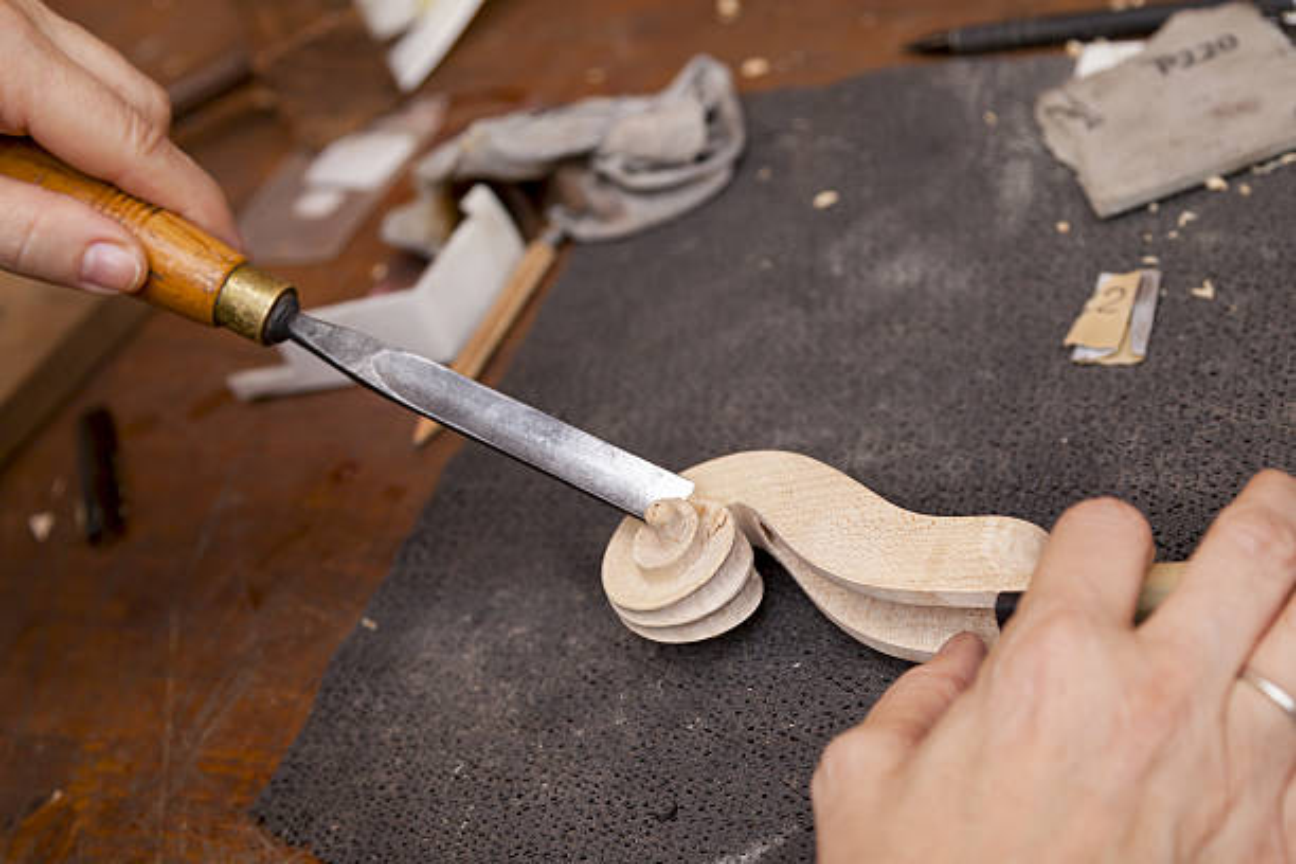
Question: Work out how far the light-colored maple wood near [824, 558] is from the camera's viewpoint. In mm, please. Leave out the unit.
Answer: 293

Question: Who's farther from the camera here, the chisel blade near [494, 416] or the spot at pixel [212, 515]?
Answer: spot at pixel [212, 515]

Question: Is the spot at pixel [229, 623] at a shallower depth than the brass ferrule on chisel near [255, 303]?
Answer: nope

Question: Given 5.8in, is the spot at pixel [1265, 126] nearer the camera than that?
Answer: nope

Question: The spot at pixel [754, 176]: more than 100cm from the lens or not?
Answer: nope

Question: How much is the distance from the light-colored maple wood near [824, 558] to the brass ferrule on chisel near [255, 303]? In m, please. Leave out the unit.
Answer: 0.15

